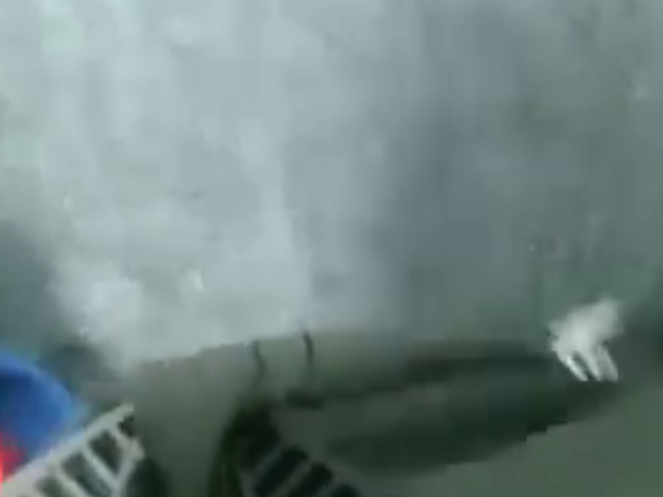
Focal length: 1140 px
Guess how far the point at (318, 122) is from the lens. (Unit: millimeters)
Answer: 243 mm.
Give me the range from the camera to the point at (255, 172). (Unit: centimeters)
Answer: 24.2 cm.
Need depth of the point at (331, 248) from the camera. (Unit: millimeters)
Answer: 243 mm.
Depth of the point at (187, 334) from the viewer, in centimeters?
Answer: 24.1 cm.
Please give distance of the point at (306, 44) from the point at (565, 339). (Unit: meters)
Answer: 0.084 m.
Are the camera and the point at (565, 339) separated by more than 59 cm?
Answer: No.
